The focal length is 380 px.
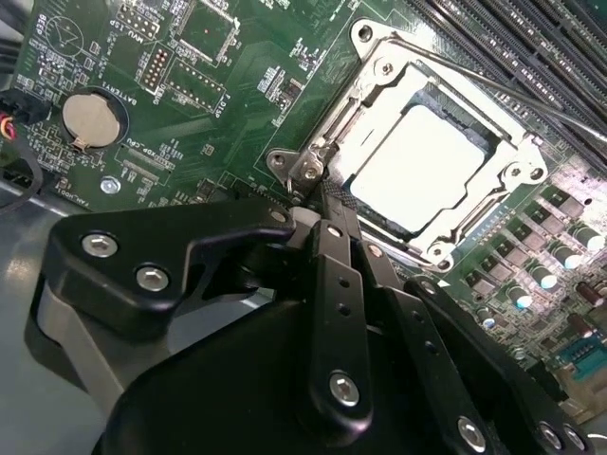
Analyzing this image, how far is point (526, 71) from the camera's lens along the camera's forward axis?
0.138 meters

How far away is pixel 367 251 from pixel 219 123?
0.075m

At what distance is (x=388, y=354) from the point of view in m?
0.088

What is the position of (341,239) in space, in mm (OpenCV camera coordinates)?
(13, 5, 123)

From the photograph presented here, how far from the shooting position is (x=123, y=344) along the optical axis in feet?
0.227

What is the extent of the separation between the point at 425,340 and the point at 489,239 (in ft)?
0.357

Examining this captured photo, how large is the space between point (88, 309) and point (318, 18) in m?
0.115

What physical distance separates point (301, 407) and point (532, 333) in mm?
198

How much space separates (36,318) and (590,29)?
0.618 feet

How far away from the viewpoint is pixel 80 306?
7.0 cm

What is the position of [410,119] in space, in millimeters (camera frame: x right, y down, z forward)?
(40, -39, 140)

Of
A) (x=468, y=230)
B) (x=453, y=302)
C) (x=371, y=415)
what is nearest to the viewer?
(x=371, y=415)

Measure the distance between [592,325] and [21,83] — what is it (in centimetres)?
28.9

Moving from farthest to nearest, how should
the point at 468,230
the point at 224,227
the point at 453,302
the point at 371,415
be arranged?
the point at 468,230 > the point at 453,302 > the point at 224,227 > the point at 371,415

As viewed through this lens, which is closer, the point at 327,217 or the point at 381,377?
the point at 381,377

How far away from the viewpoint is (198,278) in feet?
0.319

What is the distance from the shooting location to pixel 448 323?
0.109 m

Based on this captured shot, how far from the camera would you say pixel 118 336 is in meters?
0.070

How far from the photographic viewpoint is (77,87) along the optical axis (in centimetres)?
13.7

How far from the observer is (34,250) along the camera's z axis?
0.135 m

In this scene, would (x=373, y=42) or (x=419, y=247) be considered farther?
(x=419, y=247)

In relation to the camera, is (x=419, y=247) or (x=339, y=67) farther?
(x=419, y=247)

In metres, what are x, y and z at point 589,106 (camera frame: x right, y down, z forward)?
(0.113, -0.047, 0.146)
